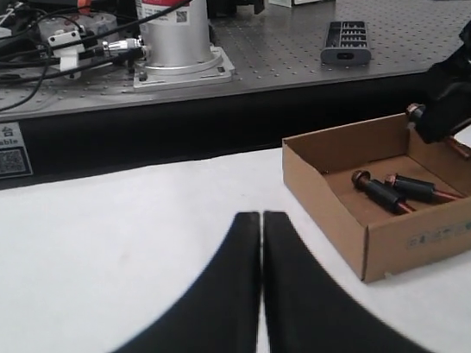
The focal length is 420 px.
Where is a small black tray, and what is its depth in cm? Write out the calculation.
Location: (348, 41)
Opposite edges: (325, 44), (367, 44)
Apparent size = 367 - 325 = 42 px
Real size ≈ 5.9 cm
Depth = focal length * real size / apparent size = 420 * 5.9 / 42 = 59.0 cm
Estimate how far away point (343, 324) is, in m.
0.066
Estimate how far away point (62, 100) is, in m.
0.507
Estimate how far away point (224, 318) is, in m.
0.068
